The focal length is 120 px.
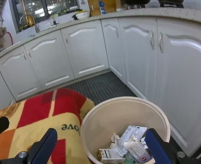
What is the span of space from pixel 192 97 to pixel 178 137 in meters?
0.283

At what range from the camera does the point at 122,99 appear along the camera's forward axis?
0.415 meters

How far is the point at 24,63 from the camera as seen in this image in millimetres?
1171

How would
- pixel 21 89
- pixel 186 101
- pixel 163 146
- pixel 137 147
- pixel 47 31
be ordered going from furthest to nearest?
pixel 21 89 → pixel 47 31 → pixel 186 101 → pixel 137 147 → pixel 163 146

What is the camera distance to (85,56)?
4.571 feet

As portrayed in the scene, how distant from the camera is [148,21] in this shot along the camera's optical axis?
0.540 m

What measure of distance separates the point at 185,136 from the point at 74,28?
1.369 metres

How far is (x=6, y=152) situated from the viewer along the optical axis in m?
0.196

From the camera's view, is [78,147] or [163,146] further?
[78,147]

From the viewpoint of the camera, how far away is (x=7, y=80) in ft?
3.822

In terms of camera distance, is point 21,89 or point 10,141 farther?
point 21,89

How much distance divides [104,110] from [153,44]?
0.448 metres

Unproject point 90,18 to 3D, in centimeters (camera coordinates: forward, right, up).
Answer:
(118.7, -10.6, 71.3)

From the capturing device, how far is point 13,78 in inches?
46.70

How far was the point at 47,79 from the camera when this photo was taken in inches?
53.91

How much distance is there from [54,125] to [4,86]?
1385 millimetres

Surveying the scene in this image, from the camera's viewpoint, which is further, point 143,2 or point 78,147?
point 143,2

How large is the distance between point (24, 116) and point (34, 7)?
193.1cm

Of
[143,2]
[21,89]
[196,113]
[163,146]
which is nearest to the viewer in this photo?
[163,146]

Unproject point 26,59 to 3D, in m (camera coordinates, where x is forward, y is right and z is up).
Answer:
(1.161, -0.856, 0.291)

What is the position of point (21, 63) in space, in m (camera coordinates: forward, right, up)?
(1.158, -0.929, 0.250)

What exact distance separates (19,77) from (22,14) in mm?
1123

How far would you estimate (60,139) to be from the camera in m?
0.227
